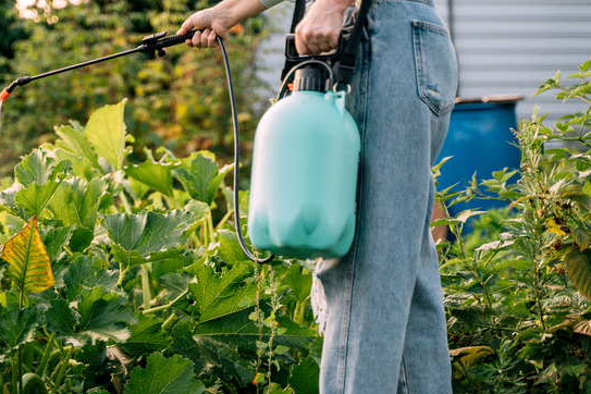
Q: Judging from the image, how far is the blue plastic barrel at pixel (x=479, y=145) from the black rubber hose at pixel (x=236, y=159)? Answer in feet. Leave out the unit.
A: 6.4
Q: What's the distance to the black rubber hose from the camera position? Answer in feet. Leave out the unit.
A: 6.4
